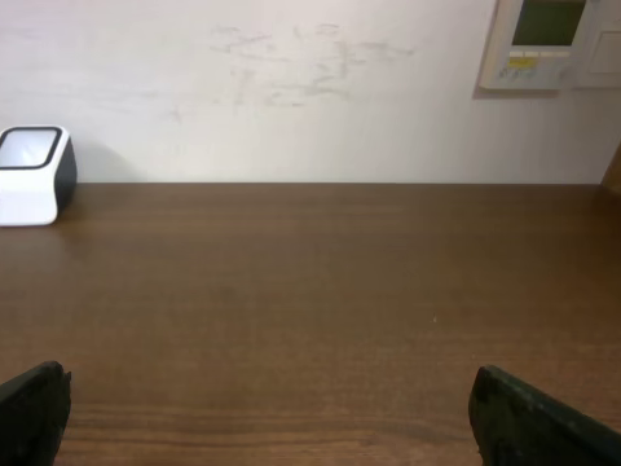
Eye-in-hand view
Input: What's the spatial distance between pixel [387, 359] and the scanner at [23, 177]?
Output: Approximately 433 millimeters.
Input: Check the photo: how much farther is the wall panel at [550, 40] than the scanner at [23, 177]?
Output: By about 129 millimeters.
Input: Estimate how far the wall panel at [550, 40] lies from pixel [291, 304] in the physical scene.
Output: Straight line: 494 millimeters.
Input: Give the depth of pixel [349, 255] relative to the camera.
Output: Maybe 465 millimeters.
